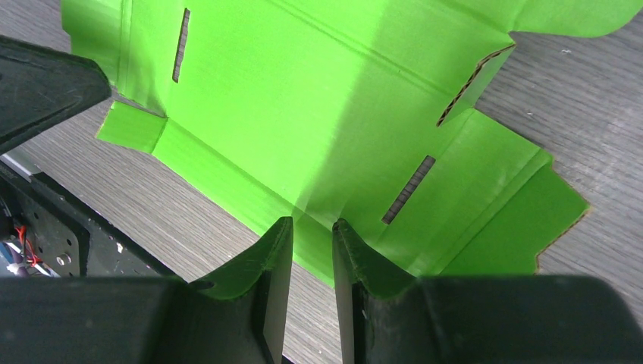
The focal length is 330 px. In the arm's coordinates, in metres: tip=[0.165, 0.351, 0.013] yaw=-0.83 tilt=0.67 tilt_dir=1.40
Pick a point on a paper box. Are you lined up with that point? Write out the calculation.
Paper box: at (313, 102)
Going straight down, the gripper lands at: (315, 221)
Gap right in the picture ≈ 0.000 m
Gap up in the picture ≈ 0.054 m
Picture right, in the arm's axes = (cos(yaw), sin(yaw)) = (cos(-0.83), sin(-0.83)) = (0.675, -0.738)
Picture up, in the arm's axes = (-sin(yaw), cos(yaw)) = (0.738, 0.675)
Move = gap right × picture right + gap up × picture up = 0.000 × (0.675, -0.738) + 0.054 × (0.738, 0.675) = (0.040, 0.036) m
Target = tip + move = (0.165, 0.351) + (0.040, 0.036) = (0.205, 0.387) m
Length of the move = √(0.040² + 0.036²) = 0.054 m
Lined up (within 0.02 m)? 0.054 ≥ 0.02, so no
